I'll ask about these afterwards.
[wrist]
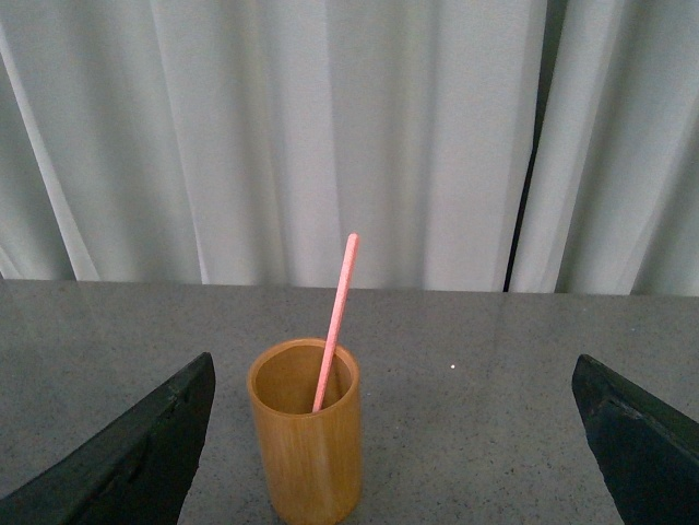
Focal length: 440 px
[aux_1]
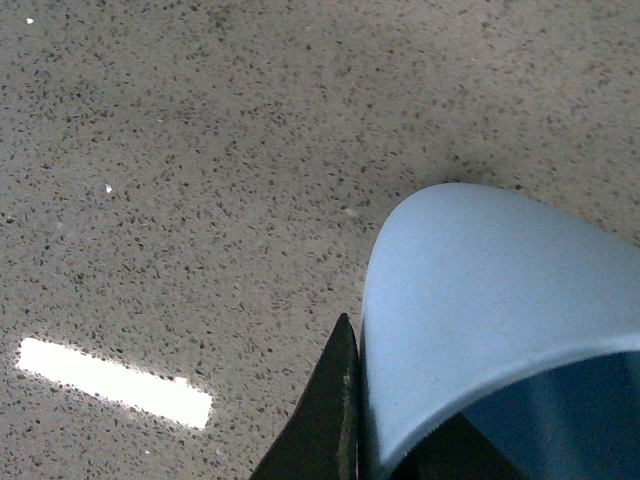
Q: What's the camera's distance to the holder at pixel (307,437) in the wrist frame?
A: Somewhere near 288 mm.
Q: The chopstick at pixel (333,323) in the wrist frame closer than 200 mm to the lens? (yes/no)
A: no
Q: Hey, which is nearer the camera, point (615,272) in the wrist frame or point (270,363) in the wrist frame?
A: Point (270,363) in the wrist frame is nearer the lens.
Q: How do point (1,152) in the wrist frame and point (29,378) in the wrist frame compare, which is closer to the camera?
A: Should be point (29,378) in the wrist frame.
